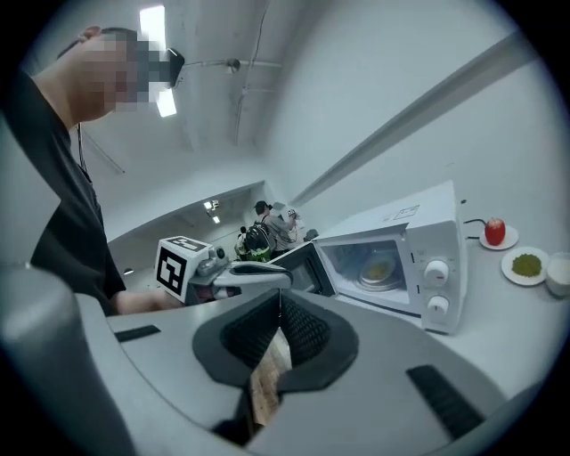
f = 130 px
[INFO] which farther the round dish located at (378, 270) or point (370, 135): Point (370, 135)
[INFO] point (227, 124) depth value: 2.17 m
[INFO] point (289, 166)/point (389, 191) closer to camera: Point (389, 191)
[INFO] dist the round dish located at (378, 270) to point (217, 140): 3.34 m
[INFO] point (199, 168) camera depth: 2.23 m
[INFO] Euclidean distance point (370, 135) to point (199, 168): 2.73 m
